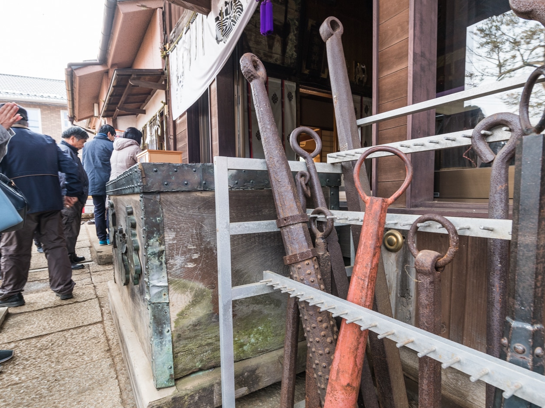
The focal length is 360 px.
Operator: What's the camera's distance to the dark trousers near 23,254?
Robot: Roughly 2.69 metres.
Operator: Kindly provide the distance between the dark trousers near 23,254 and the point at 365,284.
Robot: Roughly 2.64 metres.
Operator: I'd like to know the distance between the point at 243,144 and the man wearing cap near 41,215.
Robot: Roughly 1.89 metres.
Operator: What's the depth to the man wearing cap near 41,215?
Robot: Roughly 2.81 metres.
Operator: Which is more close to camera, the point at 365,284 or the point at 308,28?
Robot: The point at 365,284.
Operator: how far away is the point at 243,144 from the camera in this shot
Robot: Roughly 3.67 metres.
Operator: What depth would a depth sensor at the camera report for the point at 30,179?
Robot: Roughly 2.71 metres.
